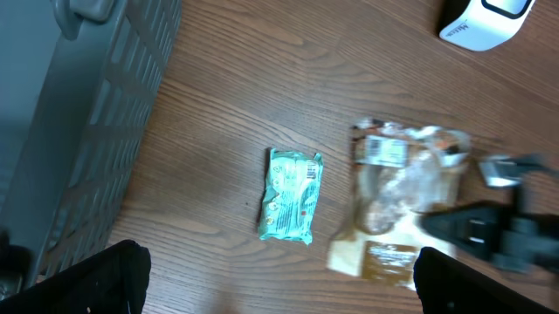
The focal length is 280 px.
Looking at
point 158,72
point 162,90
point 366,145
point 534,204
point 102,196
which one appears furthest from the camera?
point 534,204

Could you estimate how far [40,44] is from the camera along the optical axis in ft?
1.054

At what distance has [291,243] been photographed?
0.404 m

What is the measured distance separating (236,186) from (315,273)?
0.175 m

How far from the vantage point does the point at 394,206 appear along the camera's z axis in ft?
1.313

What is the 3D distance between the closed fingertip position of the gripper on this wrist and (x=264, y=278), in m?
0.334

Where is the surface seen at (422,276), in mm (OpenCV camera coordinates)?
(46, 39, 92)

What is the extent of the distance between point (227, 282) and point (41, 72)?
1.129 ft

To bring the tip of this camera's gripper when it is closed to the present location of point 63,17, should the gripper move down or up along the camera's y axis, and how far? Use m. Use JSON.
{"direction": "up", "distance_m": 0.093}

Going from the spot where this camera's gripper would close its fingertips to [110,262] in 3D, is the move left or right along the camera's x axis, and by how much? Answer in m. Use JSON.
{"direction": "left", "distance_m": 0.046}

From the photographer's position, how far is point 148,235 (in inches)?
14.40

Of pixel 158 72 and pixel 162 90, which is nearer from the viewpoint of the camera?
pixel 158 72

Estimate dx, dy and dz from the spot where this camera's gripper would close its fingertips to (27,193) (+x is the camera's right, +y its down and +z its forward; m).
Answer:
(-0.118, -0.017, 0.036)

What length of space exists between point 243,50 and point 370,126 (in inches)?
8.15

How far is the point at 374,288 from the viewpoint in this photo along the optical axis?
1.429 feet

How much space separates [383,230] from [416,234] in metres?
0.055

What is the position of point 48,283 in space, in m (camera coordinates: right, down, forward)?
(-0.052, 0.028, 0.063)

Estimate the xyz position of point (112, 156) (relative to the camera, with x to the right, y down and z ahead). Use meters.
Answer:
(-0.129, -0.001, 0.216)

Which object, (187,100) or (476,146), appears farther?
(476,146)

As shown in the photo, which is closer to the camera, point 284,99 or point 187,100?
point 187,100

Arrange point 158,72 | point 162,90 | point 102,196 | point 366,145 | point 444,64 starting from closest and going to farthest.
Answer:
point 102,196
point 158,72
point 162,90
point 366,145
point 444,64

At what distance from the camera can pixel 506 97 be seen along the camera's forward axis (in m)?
0.462

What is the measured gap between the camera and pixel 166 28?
0.842ft

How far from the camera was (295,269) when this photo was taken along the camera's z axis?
0.408 meters

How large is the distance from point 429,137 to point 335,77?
6.45 inches

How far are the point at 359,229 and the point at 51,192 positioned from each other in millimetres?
353

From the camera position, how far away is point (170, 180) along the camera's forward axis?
0.367 m
